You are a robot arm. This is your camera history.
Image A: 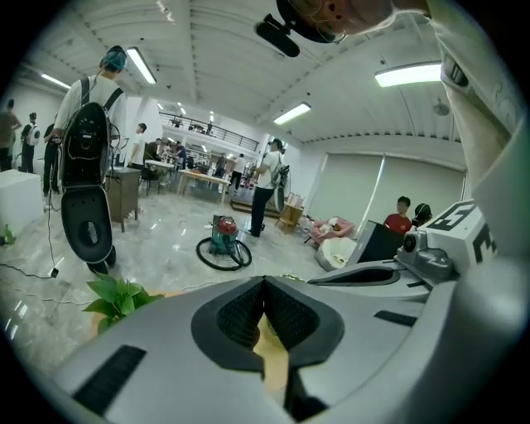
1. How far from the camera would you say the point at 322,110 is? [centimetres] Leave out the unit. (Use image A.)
201
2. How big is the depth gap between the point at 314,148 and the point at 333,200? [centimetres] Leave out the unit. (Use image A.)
54
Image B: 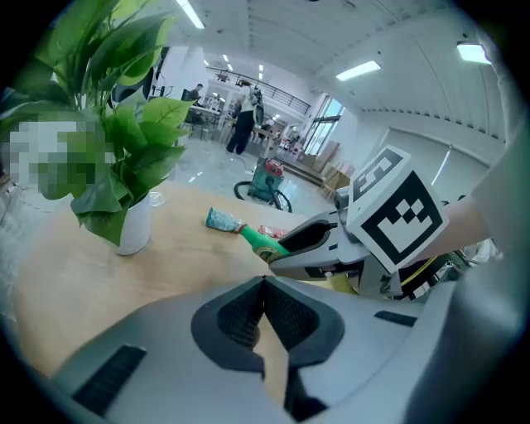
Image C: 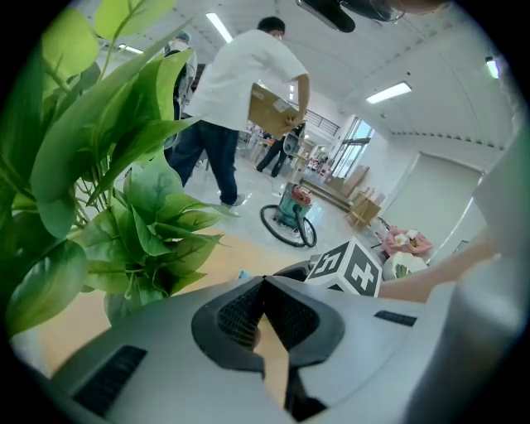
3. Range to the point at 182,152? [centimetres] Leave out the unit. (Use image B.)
14
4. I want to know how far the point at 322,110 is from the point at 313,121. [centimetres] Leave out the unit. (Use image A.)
53
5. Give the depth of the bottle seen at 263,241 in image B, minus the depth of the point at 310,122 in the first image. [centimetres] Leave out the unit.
-243
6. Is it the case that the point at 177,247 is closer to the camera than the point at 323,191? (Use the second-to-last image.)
Yes.
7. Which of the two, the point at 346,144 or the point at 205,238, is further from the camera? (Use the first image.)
point at 346,144
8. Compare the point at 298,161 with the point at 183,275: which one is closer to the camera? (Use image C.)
point at 183,275
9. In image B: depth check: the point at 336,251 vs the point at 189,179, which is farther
point at 189,179
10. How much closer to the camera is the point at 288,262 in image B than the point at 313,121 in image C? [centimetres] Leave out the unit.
510
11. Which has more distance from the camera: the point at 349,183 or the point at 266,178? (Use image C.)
point at 349,183
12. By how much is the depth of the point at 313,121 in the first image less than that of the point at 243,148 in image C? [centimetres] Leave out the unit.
101
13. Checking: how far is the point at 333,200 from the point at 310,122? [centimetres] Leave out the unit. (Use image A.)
212
